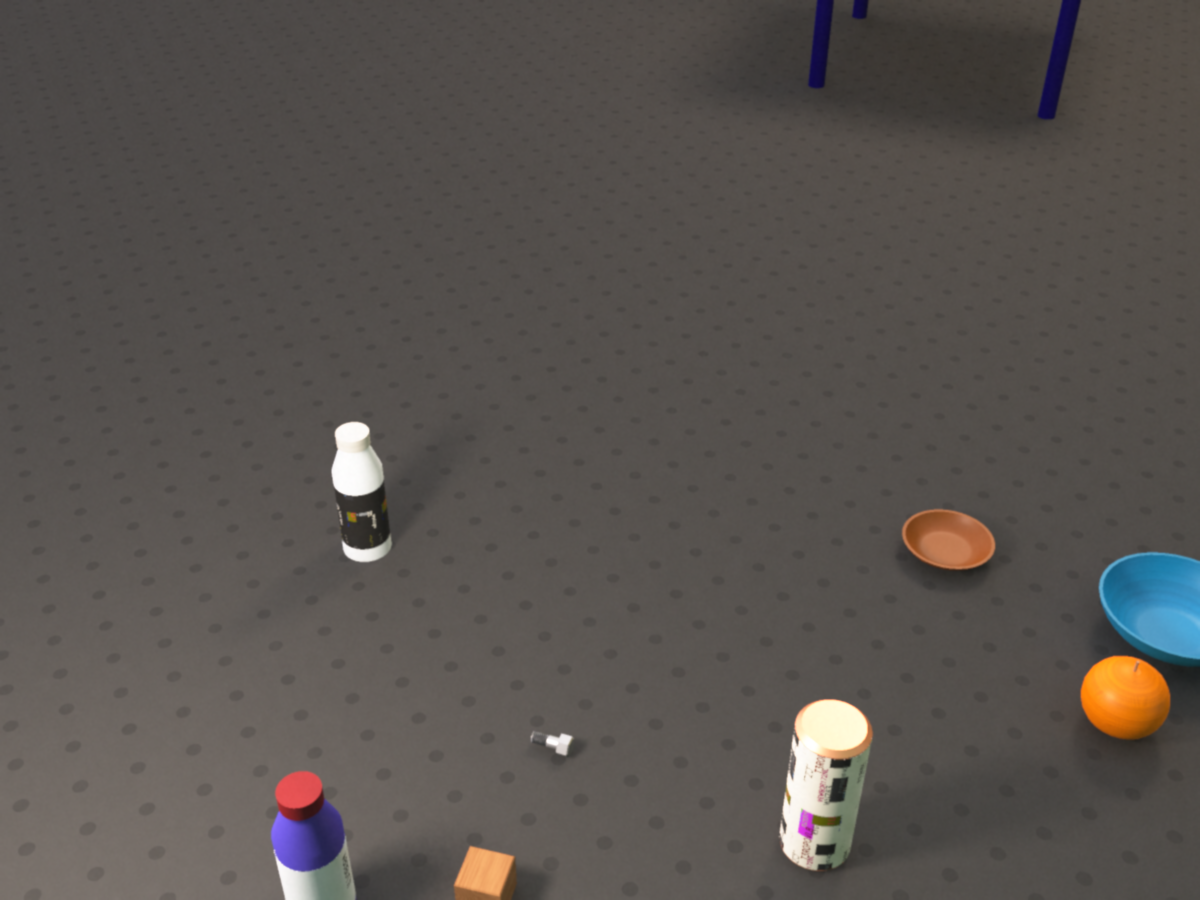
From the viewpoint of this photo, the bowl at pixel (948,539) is 125.7 centimeters away.
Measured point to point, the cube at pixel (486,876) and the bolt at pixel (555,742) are 14.9 centimeters apart.
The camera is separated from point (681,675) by 111.7 centimeters.
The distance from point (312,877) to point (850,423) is 78.7 centimeters.
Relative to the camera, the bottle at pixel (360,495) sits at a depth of 118.5 centimeters.
